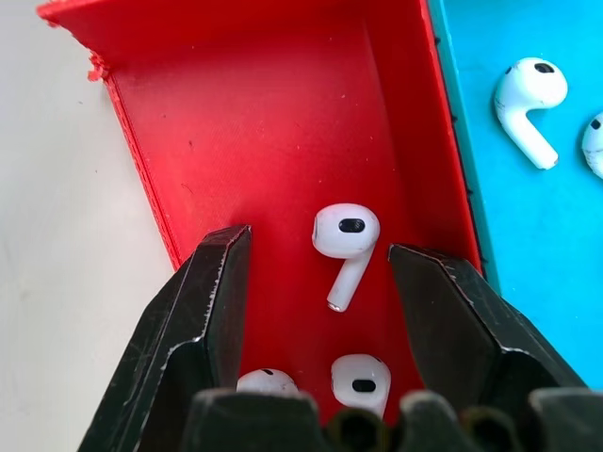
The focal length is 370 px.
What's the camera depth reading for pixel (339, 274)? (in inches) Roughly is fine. 4 inches
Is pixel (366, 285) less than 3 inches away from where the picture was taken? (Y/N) N
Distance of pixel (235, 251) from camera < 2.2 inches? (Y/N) N
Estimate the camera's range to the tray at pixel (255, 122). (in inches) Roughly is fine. 4 inches
